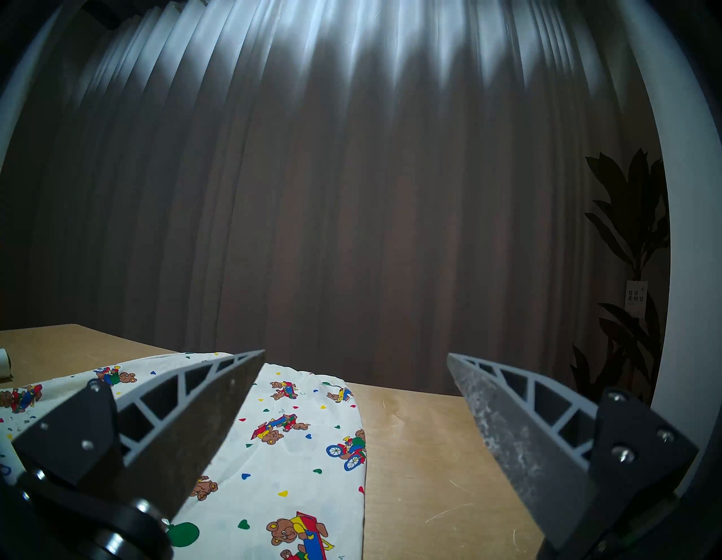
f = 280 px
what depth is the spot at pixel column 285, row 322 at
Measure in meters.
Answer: approx. 1.2 m
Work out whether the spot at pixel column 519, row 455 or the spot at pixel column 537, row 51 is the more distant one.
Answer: the spot at pixel column 537, row 51
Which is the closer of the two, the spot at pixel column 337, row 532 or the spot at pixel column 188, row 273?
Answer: the spot at pixel column 337, row 532
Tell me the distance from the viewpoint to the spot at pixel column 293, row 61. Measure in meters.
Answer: approx. 1.3 m
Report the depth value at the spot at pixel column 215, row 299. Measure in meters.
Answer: approx. 1.2 m
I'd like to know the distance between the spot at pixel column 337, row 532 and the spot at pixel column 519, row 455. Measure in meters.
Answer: approx. 0.2 m
